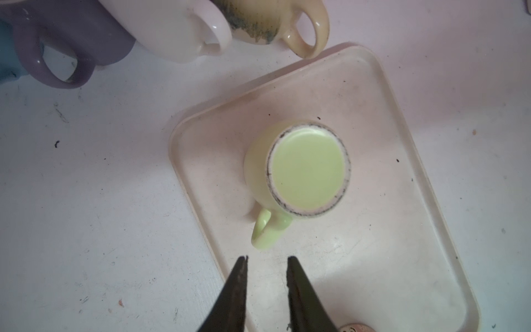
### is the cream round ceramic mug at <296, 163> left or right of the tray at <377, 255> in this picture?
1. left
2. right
1

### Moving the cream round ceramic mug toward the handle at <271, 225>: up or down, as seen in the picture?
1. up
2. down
2

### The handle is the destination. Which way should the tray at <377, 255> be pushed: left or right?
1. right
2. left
2

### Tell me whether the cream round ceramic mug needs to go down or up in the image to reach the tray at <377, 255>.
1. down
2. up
1

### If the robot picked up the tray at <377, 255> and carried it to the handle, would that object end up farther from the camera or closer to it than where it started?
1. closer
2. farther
1

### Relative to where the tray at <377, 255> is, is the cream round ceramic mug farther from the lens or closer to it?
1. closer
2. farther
1

